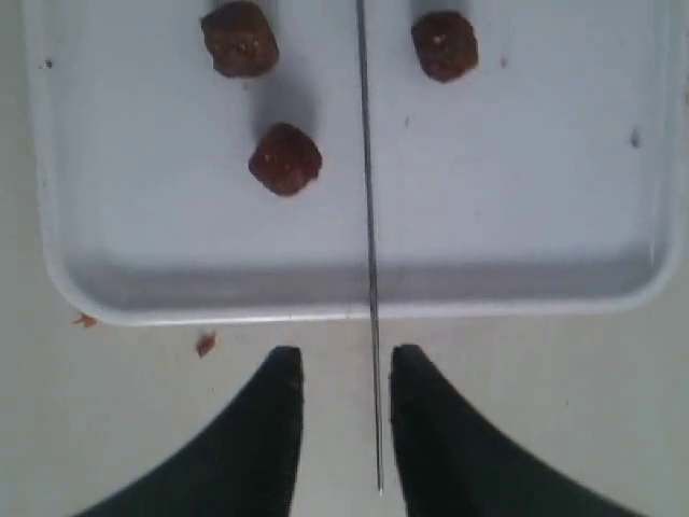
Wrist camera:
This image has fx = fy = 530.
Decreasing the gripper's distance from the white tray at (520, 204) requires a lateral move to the right.
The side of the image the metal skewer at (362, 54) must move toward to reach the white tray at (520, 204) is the right.
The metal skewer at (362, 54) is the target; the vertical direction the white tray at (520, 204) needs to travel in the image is up.
